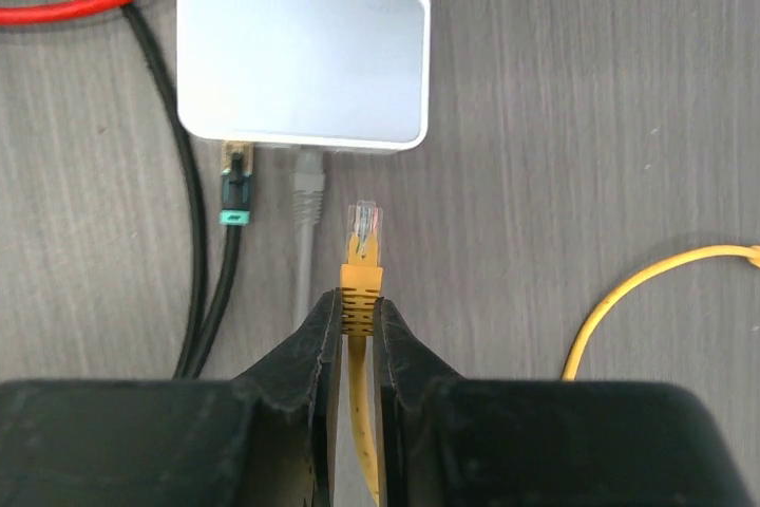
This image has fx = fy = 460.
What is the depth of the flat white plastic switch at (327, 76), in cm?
19.0
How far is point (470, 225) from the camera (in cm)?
24.0
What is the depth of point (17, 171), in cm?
18.0
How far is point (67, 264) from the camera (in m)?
0.188
